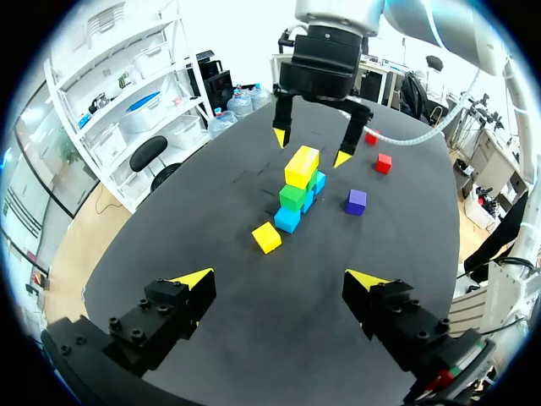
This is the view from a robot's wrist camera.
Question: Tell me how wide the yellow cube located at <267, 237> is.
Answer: Around 0.033 m.

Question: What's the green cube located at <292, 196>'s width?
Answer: Around 0.035 m.

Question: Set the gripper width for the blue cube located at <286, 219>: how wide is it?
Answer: Around 0.036 m.

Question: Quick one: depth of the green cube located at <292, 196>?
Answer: Around 0.251 m.

